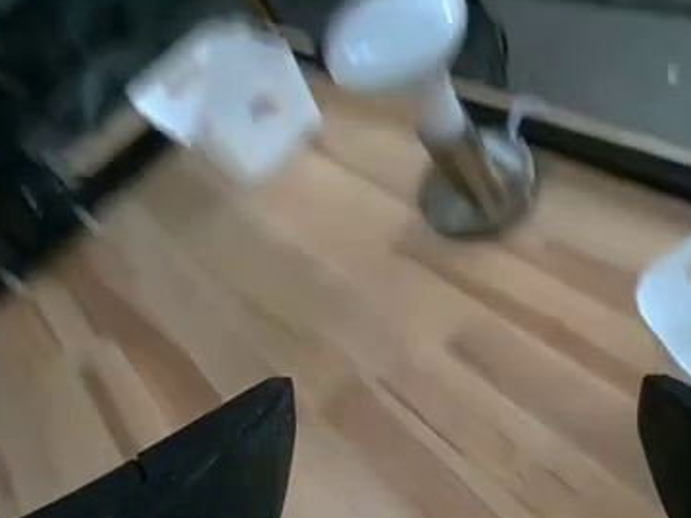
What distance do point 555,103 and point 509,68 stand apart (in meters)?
0.284

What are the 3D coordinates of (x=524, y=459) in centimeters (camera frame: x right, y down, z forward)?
(10.5, 11.7, 35.0)

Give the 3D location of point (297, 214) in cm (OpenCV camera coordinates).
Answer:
(-4.4, -4.2, 60.6)

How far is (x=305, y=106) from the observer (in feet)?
2.231

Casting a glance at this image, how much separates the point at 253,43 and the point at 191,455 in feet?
2.235

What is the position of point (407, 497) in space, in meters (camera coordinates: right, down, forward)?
(0.038, 0.145, 0.370)

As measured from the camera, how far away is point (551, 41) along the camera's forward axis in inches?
80.73

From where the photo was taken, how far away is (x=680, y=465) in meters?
0.086

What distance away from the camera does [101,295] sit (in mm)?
675

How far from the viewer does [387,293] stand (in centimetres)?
48.6

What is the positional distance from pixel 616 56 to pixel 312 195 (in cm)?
160.5

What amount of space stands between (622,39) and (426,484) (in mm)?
1913

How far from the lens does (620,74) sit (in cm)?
179.6

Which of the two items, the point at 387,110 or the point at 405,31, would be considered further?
the point at 387,110

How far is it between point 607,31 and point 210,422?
2180 millimetres

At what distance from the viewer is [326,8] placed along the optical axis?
9.494ft

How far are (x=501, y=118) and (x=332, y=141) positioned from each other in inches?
7.56

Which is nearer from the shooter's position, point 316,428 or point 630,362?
point 630,362

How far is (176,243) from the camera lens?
671mm

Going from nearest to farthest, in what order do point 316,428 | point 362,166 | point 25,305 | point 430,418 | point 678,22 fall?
1. point 430,418
2. point 316,428
3. point 362,166
4. point 25,305
5. point 678,22

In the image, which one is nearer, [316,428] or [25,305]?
[316,428]

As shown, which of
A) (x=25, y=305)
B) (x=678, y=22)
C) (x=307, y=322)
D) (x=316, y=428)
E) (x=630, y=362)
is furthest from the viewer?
(x=678, y=22)

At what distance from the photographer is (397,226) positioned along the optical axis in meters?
0.531
